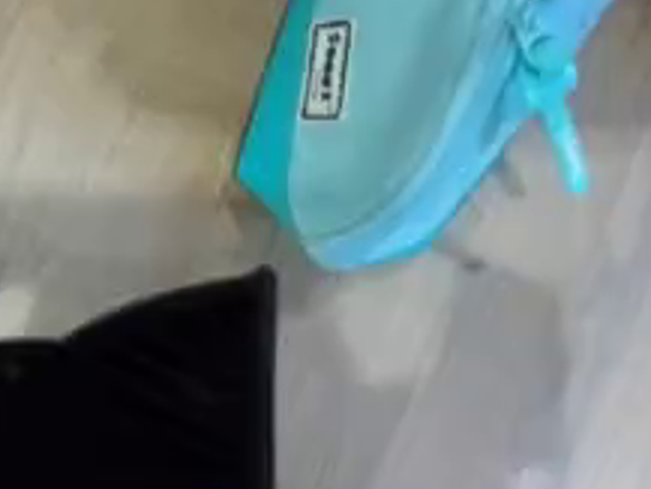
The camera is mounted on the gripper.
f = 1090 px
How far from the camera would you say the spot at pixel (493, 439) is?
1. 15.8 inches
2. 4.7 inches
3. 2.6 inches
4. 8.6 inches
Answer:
1
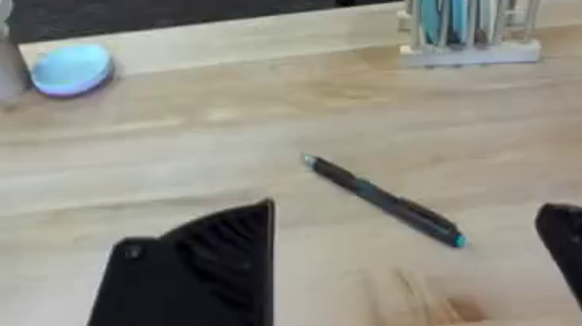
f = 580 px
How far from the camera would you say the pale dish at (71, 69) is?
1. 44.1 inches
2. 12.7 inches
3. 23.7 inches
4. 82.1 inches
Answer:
3
